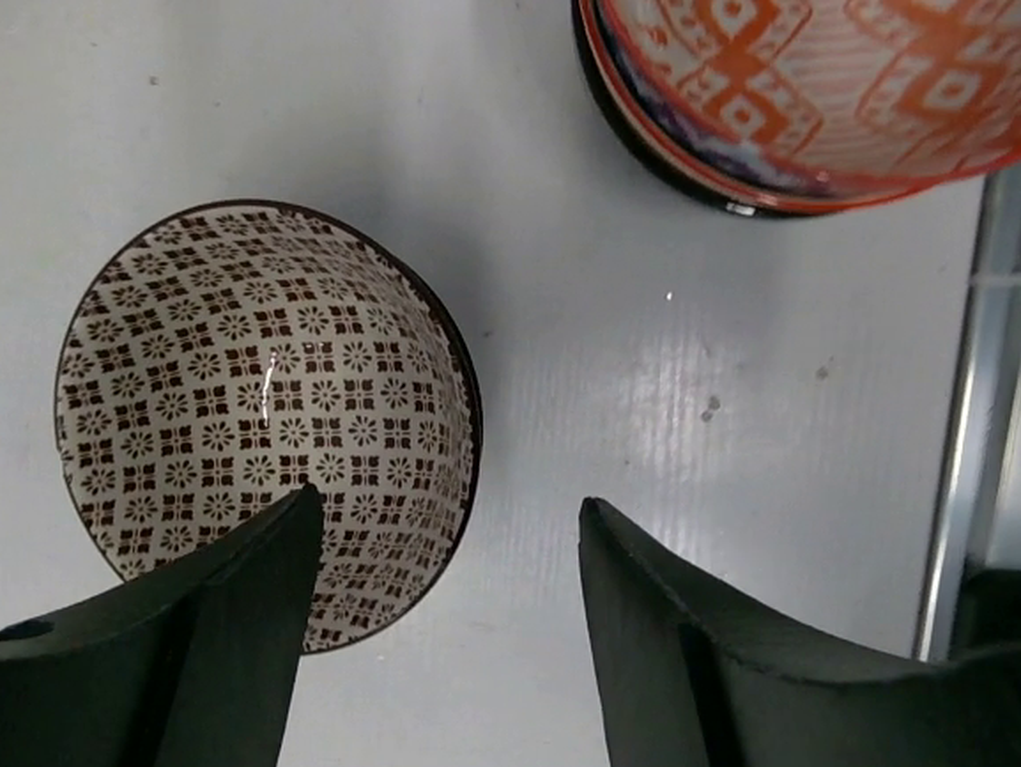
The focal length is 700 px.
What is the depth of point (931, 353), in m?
0.238
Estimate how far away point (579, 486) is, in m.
0.253
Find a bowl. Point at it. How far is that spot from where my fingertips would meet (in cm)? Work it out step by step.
Where the fingertips would meet: at (449, 512), depth ≈ 14.9 cm
Bowl: at (253, 353), depth ≈ 21.7 cm
Forward = object depth − fingertip depth = 21.7 − 14.9 = 6.8 cm
Right of the fingertips ≈ -6.4 cm
Down from the fingertips ≈ -4.2 cm
Distance = √(forward² + right² + down²) = √(6.8² + (-6.4)² + (-4.2)²) = 10.2 cm
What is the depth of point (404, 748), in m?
0.276
